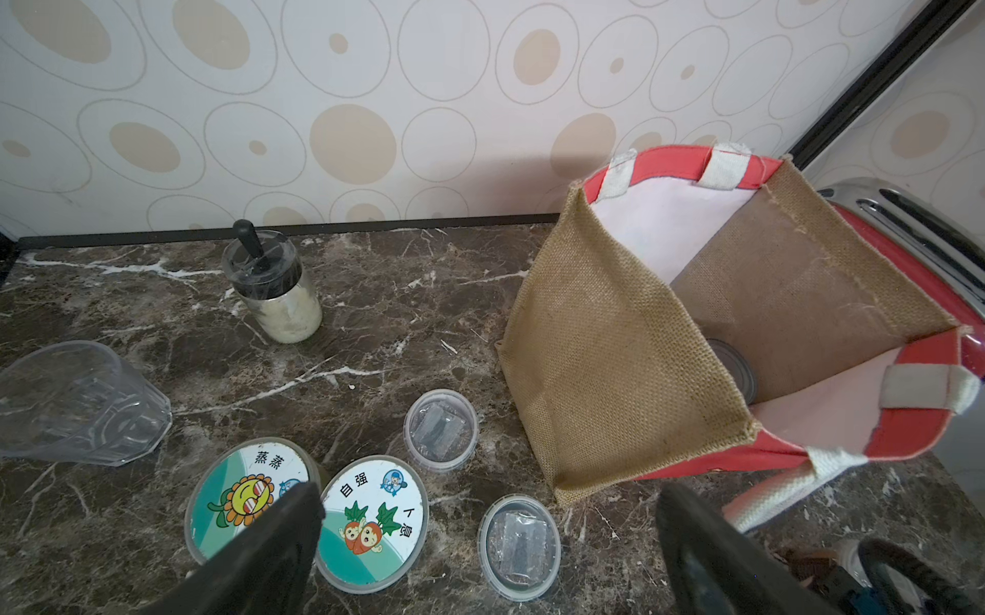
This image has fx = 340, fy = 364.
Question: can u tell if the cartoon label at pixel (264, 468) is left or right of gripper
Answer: left

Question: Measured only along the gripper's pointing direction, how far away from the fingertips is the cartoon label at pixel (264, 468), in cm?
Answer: 11.7

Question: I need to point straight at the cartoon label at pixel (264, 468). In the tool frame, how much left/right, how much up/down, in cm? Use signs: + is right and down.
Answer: [-16.8, 13.0]

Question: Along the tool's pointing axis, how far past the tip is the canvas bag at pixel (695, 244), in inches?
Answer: 13.0

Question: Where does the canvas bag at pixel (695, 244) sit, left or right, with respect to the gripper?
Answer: right

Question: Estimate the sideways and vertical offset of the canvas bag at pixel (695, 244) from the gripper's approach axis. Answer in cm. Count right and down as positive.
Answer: [24.4, 3.3]

